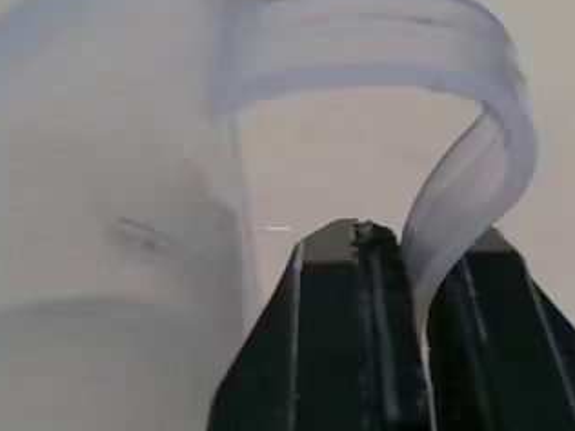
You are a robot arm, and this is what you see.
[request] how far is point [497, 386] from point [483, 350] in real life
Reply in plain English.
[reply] I get 4 mm.
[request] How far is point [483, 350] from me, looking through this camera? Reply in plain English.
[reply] It's about 61 mm away.
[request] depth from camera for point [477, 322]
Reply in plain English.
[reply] 63 mm.
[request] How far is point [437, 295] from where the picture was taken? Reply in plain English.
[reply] The camera is 69 mm from point [437, 295].
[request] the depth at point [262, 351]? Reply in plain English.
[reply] It's 63 mm away.
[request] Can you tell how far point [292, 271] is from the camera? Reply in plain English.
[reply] I'd say 71 mm.
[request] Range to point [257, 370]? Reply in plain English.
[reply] The depth is 62 mm.
